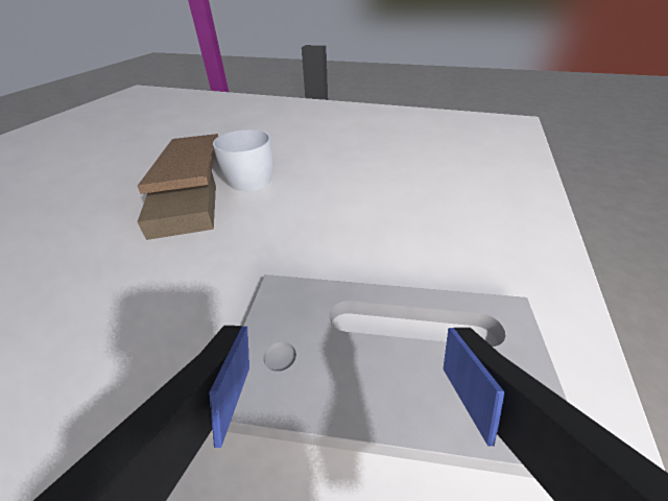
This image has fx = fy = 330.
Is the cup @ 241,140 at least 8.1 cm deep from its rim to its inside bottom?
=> No.
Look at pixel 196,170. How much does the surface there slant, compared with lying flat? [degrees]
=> About 9°.
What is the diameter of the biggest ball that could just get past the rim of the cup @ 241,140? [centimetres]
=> About 6.4 cm.
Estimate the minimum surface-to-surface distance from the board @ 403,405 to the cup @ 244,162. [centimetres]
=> About 16.2 cm.
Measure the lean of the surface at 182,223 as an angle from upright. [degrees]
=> About 0°.
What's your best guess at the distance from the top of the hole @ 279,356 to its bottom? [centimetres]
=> About 0.6 cm.
